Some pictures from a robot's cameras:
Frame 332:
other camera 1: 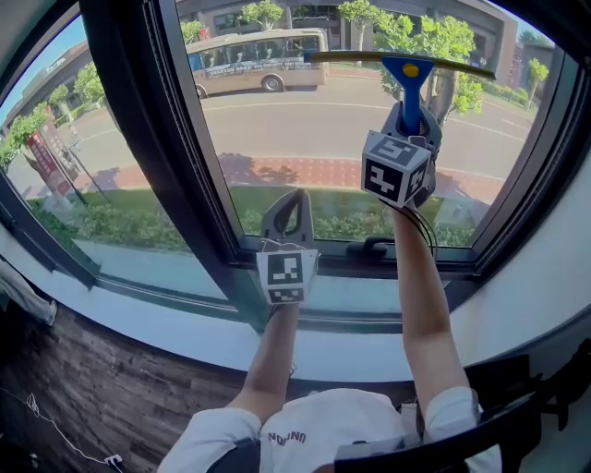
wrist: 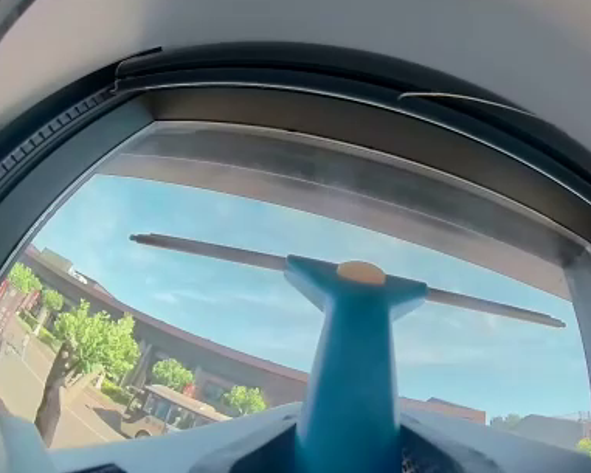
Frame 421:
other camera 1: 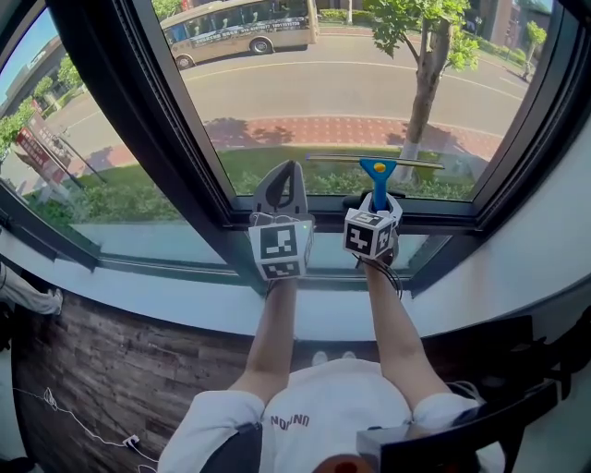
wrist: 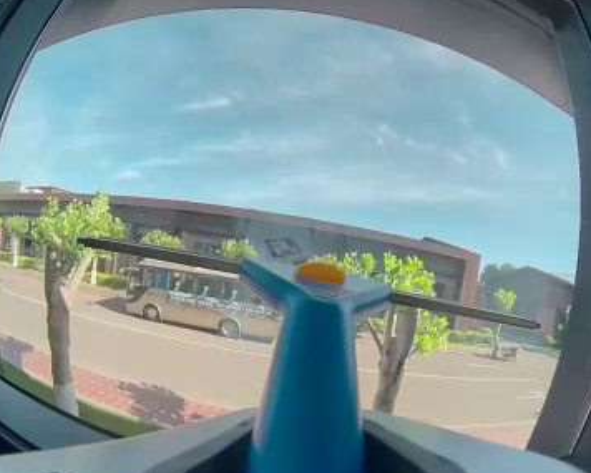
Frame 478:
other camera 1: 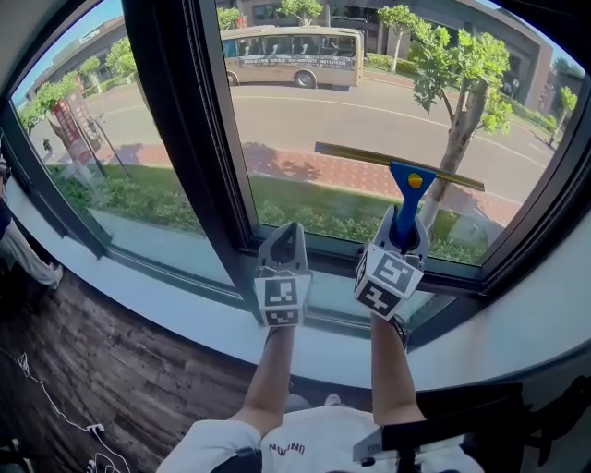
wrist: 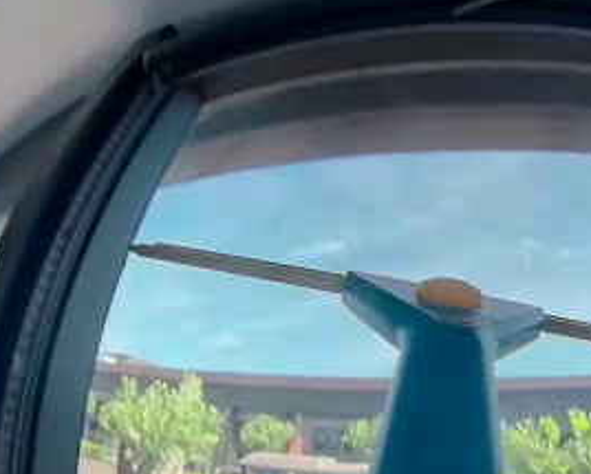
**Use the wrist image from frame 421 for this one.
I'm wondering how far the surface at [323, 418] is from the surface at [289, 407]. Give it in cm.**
1.1 centimeters

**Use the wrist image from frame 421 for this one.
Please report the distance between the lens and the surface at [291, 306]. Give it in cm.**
9.9 centimeters

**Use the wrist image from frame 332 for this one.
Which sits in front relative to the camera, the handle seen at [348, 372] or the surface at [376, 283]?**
the handle seen at [348, 372]

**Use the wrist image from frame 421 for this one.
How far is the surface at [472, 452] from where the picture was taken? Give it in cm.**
4.9 centimeters

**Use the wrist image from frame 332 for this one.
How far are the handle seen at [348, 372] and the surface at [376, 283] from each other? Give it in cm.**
5.0 centimeters

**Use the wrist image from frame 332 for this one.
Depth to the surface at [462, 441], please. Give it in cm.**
4.4 centimeters

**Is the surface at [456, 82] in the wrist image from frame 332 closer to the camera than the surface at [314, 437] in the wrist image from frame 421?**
no

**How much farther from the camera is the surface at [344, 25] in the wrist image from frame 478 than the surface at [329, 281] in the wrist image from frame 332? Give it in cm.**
24.0 centimeters

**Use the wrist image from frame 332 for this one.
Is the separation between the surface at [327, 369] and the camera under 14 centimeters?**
yes

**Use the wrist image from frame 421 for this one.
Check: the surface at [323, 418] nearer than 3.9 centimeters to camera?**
no

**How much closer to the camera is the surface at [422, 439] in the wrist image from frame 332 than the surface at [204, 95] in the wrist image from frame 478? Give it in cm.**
48.9 centimeters

